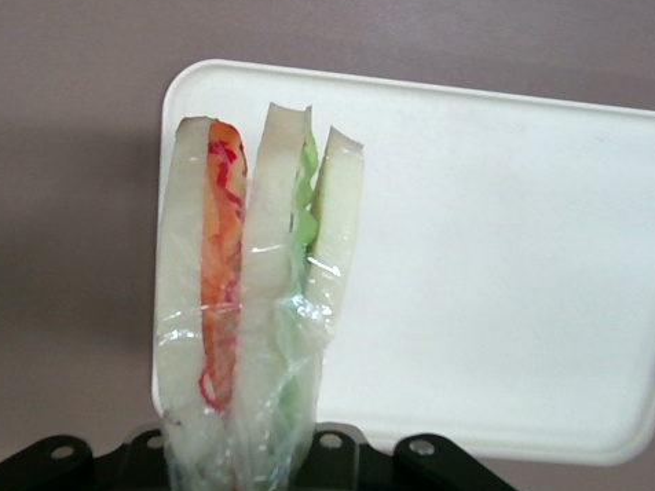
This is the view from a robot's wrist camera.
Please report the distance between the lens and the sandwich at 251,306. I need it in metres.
Around 0.118 m

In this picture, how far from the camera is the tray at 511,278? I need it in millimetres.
Around 394 mm

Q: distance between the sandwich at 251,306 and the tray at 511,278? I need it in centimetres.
Around 31.3 cm

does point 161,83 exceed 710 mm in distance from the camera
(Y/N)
N

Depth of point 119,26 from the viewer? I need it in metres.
Around 0.320 m

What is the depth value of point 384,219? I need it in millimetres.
Around 372 mm

